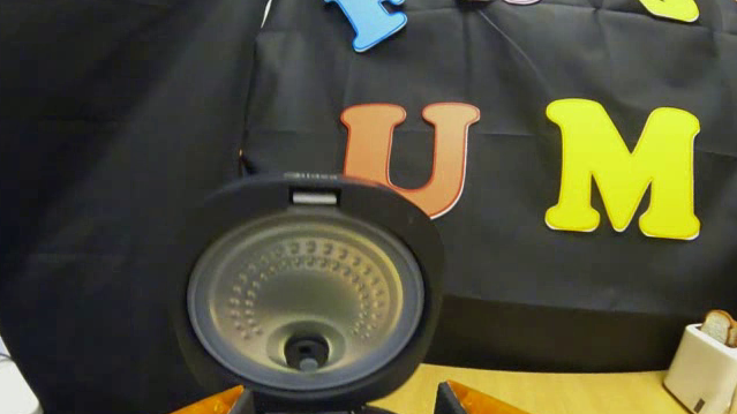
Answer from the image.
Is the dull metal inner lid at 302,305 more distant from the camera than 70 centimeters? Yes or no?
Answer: no
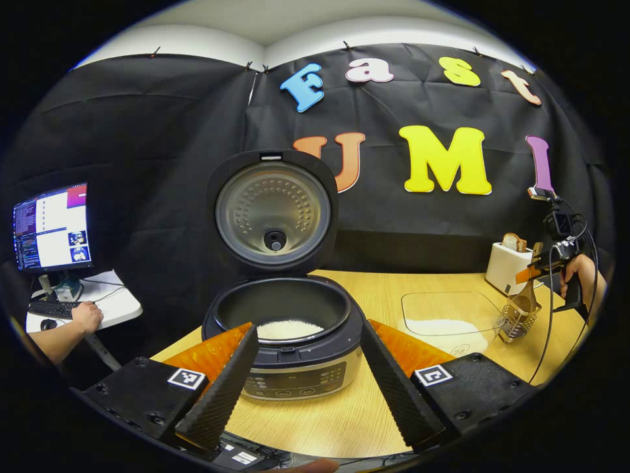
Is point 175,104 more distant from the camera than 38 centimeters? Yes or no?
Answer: yes
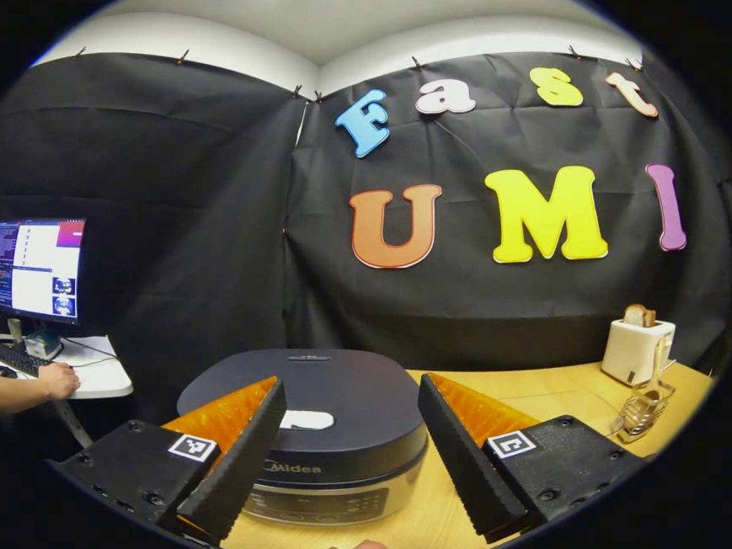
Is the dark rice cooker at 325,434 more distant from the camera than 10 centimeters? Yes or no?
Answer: yes
